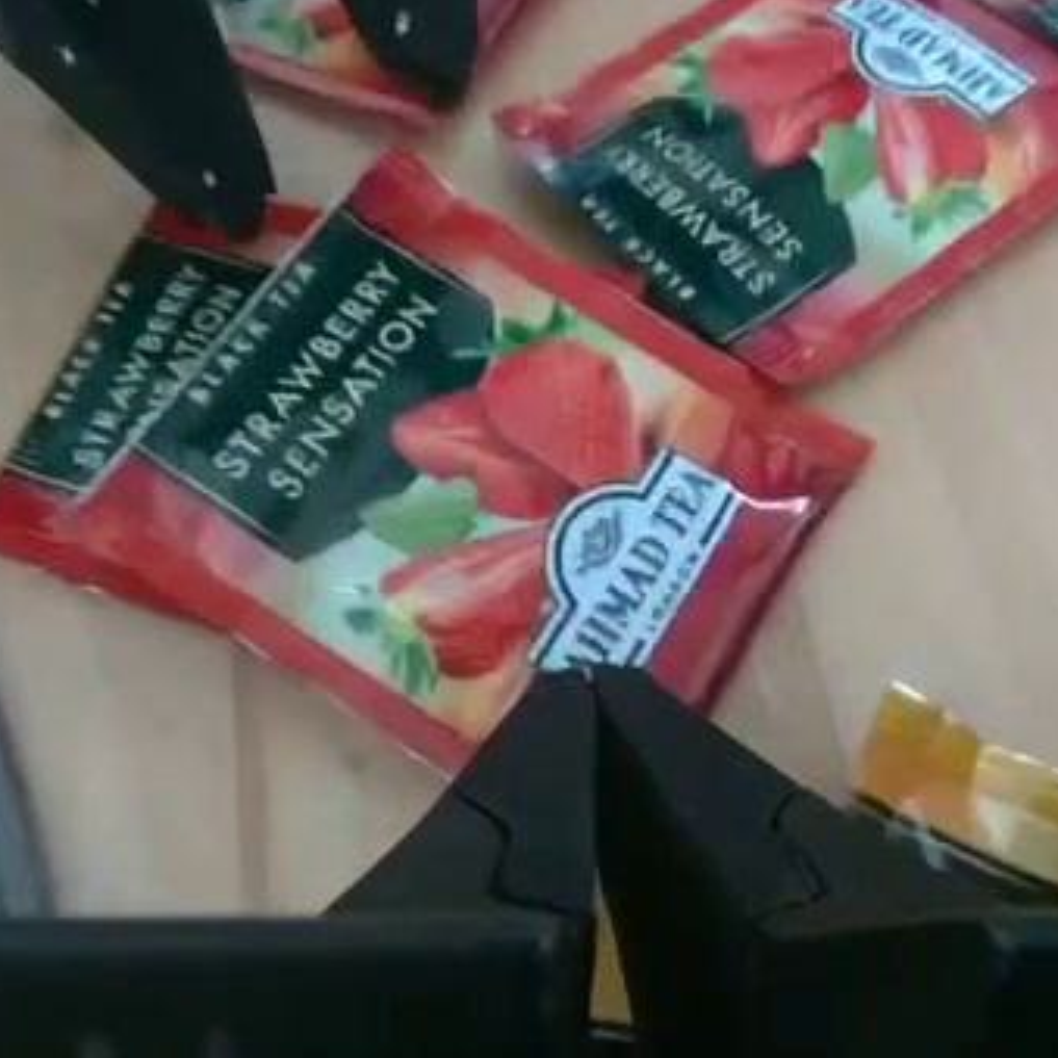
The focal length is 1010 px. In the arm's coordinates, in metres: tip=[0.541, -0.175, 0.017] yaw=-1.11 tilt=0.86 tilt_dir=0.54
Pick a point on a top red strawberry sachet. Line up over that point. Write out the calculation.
Top red strawberry sachet: at (650, 619)
Where the gripper would land: (583, 735)
Offset right in the image ≈ 0.008 m
Offset up in the image ≈ 0.010 m
Image right, in the arm's axes = (cos(yaw), sin(yaw)) = (cos(-1.11), sin(-1.11)) = (0.445, -0.896)
Image up, in the arm's axes = (-sin(yaw), cos(yaw)) = (0.896, 0.445)
Move = offset right * image right + offset up * image up = 0.008 * (0.445, -0.896) + 0.010 * (0.896, 0.445) = (0.013, -0.003) m
Target = tip + move = (0.541, -0.175) + (0.013, -0.003) = (0.554, -0.178) m
Distance to move = sqrt(0.013^2 + (-0.003)^2) = 0.013 m
Lined up to begin with (within 0.02 m)? 0.013 < 0.02, so yes
